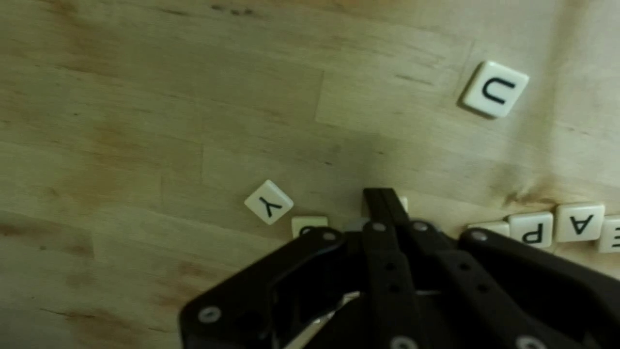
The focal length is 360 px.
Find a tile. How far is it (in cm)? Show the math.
Position in the image: (498, 84)
Opposite edges: (473, 79), (517, 99)
Size in the image = √((517 - 473)² + (99 - 79)²) = 48 px
Physical size ≈ 2.0 cm
Distance from the camera = focal length · physical size / size in the image = 360 · 2.0 / 48 = 15.0 cm
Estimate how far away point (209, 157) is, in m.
0.177
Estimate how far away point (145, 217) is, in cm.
19.8
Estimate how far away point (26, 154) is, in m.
0.189
